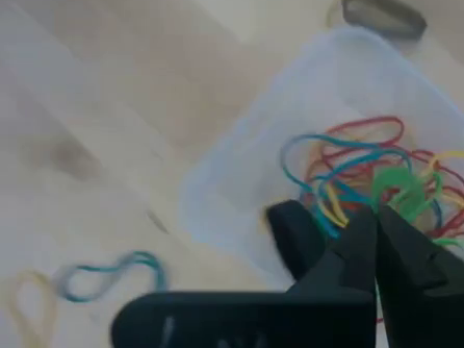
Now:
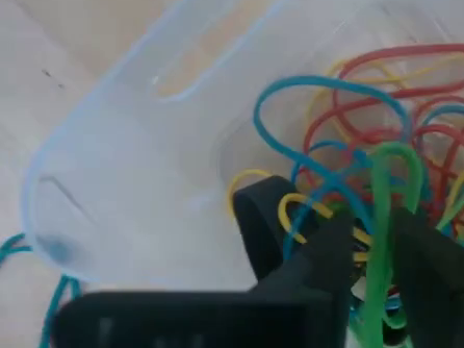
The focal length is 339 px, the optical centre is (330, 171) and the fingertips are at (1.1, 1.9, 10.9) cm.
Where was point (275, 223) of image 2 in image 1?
[297, 230]
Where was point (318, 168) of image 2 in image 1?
[315, 192]
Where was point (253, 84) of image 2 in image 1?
[279, 142]
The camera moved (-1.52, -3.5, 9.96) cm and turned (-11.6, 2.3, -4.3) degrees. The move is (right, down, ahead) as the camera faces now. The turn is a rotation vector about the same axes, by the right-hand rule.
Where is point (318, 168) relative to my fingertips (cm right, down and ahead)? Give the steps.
In image 1: (315, 192)
Lens distortion: small
Corrected for the turn = (315, 192) rotated by (11.6, -2.3, 4.3) degrees = (302, 121)
Parallax in y = 121 - 168 = -47 px
Pixels from centre = 121 - 171 = -50 px
Depth = (focal length × move down - pixels from centre × move ahead) / parallax = (339 × (-3.5) - (-50) × 9.96) / (-47) = (-1186.5 - (-498)) / (-47) = -688.5 / (-47) = 14.6 cm
Right of the camera = (x - centre x) × depth / focal length = (318 - 330) × 14.6 / 339 = -0.5 cm
Down from the camera = (y - centre y) × depth / focal length = (168 - 171) × 14.6 / 339 = -0.1 cm
Offset = (right, down, depth) - fingertips = (-0.5, -0.1, 14.6) - (1.1, 1.9, 10.9) = (-1.6, -2.0, 3.7) cm
Between the fingers? no
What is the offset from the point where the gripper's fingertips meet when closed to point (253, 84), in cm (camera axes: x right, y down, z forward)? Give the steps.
In image 1: (279, 142)
Lens distortion: small, but the parallax is too slight for a reliable depth
Estimated depth ≈ 14.9 cm
Right of the camera = (x - centre x) × depth / focal length = (253 - 330) × 14.9 / 339 = -3.4 cm
Down from the camera = (y - centre y) × depth / focal length = (84 - 171) × 14.9 / 339 = -3.8 cm
Offset = (right, down, depth) - fingertips = (-3.4, -3.8, 14.9) - (1.1, 1.9, 10.9) = (-4.5, -5.7, 4.0) cm
Between the fingers? no
